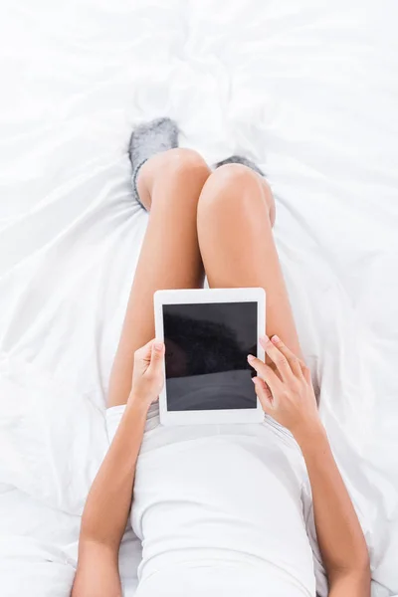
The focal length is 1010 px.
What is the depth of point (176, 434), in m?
1.719
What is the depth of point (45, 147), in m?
2.166
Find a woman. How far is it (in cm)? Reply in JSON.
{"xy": [215, 469], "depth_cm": 165.0}
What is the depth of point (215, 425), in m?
1.723
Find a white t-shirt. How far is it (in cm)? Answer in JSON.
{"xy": [220, 510], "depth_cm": 160.7}
